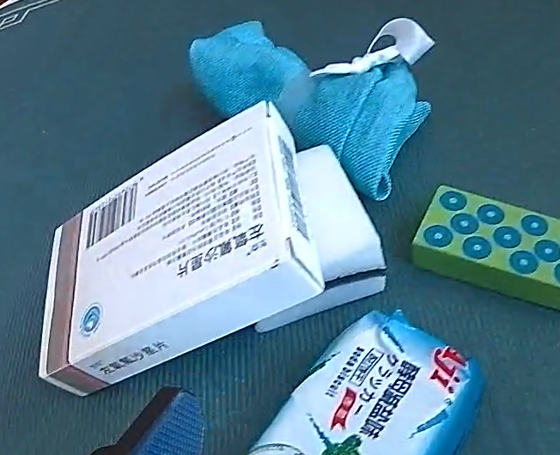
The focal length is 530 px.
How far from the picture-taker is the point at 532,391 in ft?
0.470

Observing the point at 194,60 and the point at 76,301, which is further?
the point at 194,60

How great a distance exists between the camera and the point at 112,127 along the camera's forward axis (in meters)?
0.272

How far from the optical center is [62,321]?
167 mm

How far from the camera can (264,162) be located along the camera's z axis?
0.492 ft

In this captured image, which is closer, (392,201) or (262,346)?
(262,346)

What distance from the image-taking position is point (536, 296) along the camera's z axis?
0.158 metres

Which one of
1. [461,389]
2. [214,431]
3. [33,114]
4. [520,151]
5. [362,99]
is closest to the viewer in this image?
[461,389]

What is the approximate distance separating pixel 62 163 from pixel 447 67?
20.8 centimetres

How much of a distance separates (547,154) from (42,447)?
0.233 metres

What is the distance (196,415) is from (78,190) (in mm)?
163

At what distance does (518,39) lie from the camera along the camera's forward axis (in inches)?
10.56

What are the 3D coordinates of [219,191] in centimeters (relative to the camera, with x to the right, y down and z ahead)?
(-1.8, -1.0, 15.4)

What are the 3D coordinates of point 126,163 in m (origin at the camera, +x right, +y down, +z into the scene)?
(-0.076, -0.030, 0.250)

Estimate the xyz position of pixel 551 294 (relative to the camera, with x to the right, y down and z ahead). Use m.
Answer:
(0.087, 0.022, 0.153)

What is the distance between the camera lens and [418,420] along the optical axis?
0.408 feet

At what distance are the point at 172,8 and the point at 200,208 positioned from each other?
262mm

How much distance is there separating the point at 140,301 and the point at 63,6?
1.229 feet

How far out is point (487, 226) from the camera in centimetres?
16.9

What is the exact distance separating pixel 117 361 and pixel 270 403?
50mm

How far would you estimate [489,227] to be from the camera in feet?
0.553

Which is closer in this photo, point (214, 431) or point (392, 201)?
point (214, 431)

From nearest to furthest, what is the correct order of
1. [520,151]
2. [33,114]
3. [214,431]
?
[214,431] → [520,151] → [33,114]
